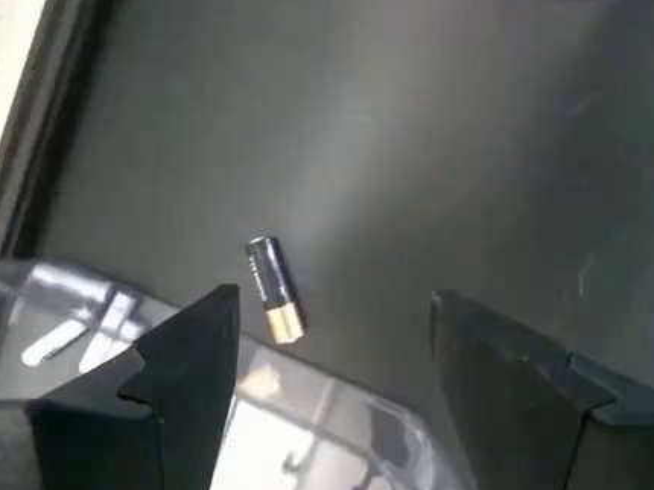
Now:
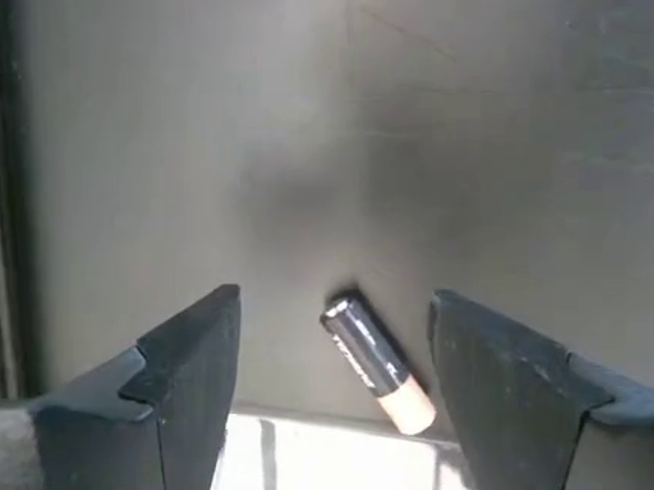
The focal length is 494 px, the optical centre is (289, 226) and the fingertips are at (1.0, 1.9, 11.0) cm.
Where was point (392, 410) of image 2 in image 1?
[274, 321]
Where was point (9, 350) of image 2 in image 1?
[21, 219]
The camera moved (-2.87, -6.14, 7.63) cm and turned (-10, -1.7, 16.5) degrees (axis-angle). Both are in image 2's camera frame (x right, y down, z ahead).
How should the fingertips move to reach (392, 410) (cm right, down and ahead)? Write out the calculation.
Match in image 1: (274, 321)
Lens distortion: small
Without the rotation = (274, 321) rotated by (10, 1.7, -16.5) degrees = (304, 233)
Shift in y = 233 - 410 = -177 px
Pixels from centre = 233 - 226 = 7 px
Depth = (focal length * move down - pixels from centre * move ahead) / shift = (494 * (-6.14) - 7 * 7.63) / (-177) = (-3033.16 - 53.41) / (-177) = -3086.57 / (-177) = 17.4 cm
Right of the camera = (x - centre x) * depth / focal length = (392 - 289) * 17.4 / 494 = 3.6 cm
Down from the camera = (y - centre y) * depth / focal length = (410 - 226) * 17.4 / 494 = 6.5 cm
Offset = (right, down, depth) - fingertips = (3.6, 6.5, 17.4) - (1.0, 1.9, 11.0) = (2.6, 4.6, 6.4) cm
Would the fingertips close on that exact spot? no
